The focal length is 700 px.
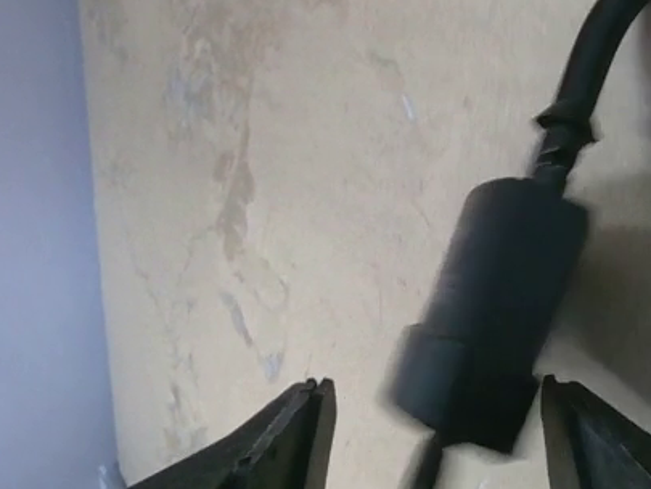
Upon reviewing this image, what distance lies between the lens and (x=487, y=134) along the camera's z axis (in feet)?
0.589

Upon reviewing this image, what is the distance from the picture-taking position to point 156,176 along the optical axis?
440 millimetres

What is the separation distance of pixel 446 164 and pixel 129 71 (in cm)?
31.5

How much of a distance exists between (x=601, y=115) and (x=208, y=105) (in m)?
0.240

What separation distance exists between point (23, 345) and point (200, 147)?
13.96 inches

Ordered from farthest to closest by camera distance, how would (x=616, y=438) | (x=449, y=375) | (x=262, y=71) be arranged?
(x=262, y=71) → (x=449, y=375) → (x=616, y=438)

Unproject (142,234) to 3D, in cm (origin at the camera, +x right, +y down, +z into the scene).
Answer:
(-11.8, -0.7, 48.8)

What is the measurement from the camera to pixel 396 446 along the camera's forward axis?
0.241m

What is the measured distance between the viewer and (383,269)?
23.3cm

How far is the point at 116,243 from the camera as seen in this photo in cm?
55.1

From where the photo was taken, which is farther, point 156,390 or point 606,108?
point 156,390

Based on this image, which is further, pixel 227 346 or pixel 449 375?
pixel 227 346

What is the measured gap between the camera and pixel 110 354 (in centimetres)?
63.3

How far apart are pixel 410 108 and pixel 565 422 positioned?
4.71 inches

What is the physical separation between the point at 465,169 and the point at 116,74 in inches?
14.13

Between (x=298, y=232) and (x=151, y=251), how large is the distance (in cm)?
21.3

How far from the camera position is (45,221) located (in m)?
0.613

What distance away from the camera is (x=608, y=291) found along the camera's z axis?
0.150 m

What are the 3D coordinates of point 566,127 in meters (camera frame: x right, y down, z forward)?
(0.045, -0.022, 0.124)

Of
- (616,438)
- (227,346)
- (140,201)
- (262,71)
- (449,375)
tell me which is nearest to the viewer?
(616,438)

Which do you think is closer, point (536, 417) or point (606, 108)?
point (606, 108)

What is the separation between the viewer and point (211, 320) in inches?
15.39

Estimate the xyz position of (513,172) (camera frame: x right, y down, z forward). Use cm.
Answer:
(4.8, -1.8, 17.3)
